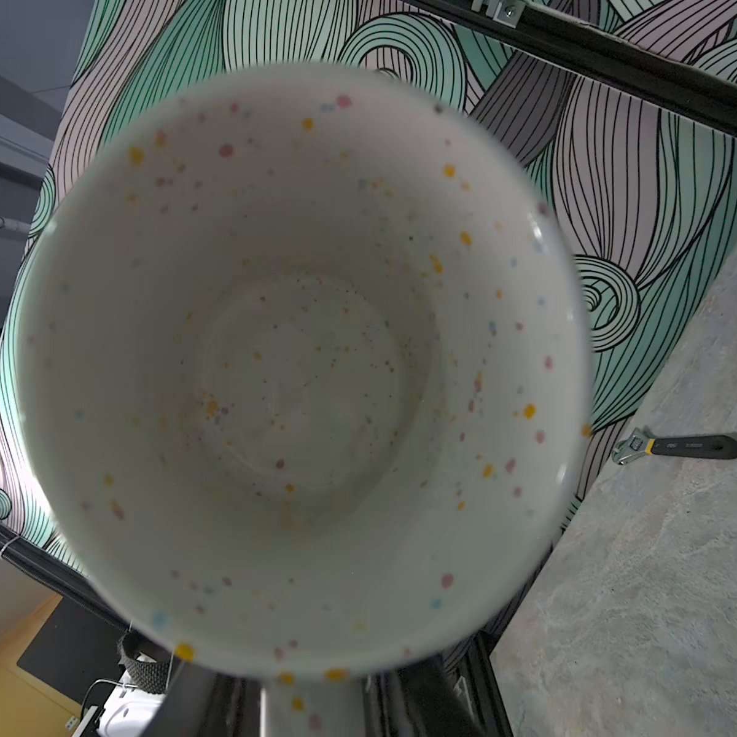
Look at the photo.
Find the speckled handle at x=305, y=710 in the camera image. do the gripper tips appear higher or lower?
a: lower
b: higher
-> b
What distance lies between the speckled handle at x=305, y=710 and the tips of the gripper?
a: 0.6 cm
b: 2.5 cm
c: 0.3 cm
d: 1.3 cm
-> b
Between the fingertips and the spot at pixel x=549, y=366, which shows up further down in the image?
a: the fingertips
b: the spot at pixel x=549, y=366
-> a
